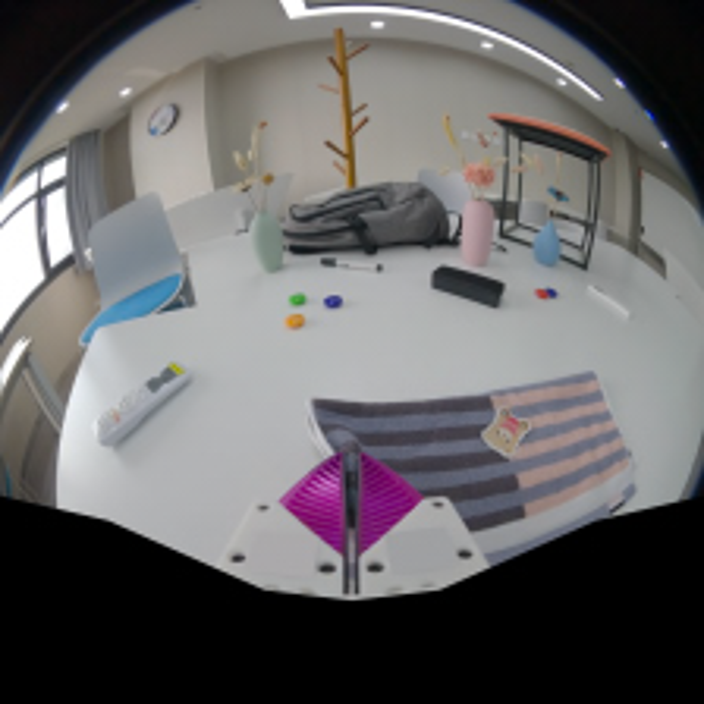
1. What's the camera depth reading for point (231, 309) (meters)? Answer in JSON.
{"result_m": 0.472}
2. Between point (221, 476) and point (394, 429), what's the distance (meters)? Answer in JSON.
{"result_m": 0.167}
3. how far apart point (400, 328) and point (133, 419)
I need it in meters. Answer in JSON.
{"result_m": 0.376}
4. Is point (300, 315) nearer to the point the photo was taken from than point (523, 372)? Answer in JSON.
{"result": false}
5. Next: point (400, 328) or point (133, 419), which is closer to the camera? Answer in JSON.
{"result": "point (133, 419)"}
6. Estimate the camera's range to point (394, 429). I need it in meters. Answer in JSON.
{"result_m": 0.240}
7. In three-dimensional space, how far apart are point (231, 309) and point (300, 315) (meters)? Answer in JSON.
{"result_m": 0.163}
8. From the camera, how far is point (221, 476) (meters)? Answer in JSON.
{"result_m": 0.214}
